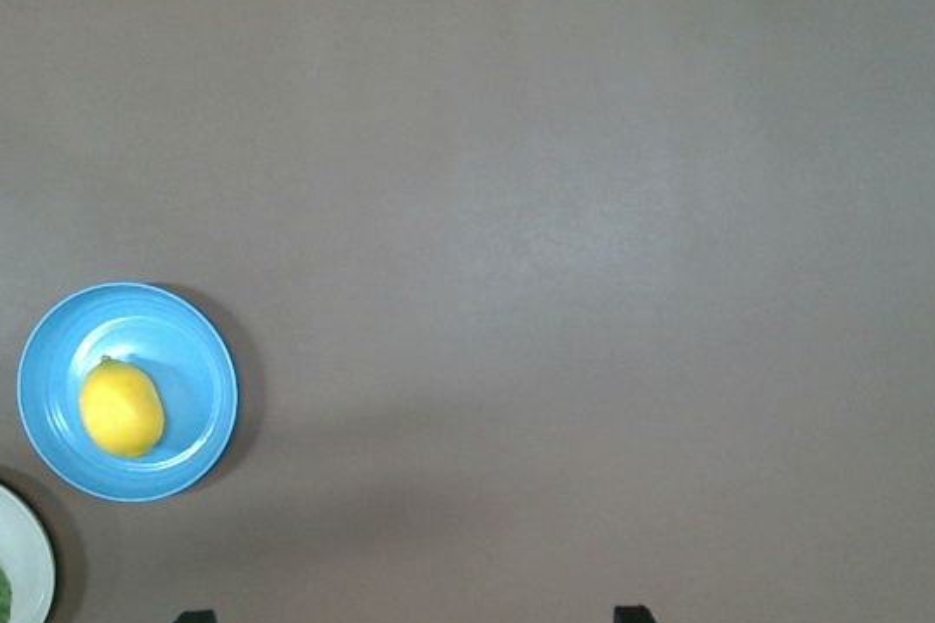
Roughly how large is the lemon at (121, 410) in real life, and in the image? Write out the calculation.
Real span ≈ 7.9 cm
Edges: (87, 376), (155, 443)
Span in the image = √((155 − 87)² + (443 − 376)²) = 95 px
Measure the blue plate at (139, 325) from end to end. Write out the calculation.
Real span ≈ 19.7 cm
Edges: (18, 392), (236, 392)
Span in the image = 236 − 18 = 218 px
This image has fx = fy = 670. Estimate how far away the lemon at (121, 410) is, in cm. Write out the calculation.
Distance from the camera = focal length × real span ÷ span in the image = 670 × 7.9 ÷ 95 = 55.7 cm
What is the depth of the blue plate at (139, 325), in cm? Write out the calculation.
Distance from the camera = focal length × real span ÷ span in the image = 670 × 19.7 ÷ 218 = 60.5 cm
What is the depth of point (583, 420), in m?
0.623
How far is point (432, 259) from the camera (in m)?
0.611
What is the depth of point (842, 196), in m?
0.606
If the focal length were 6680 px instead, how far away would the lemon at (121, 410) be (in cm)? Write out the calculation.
Distance from the camera = focal length × real span ÷ span in the image = 6680 × 7.9 ÷ 95 = 555.5 cm
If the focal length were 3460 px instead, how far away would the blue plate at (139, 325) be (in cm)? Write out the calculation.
Distance from the camera = focal length × real span ÷ span in the image = 3460 × 19.7 ÷ 218 = 312.7 cm
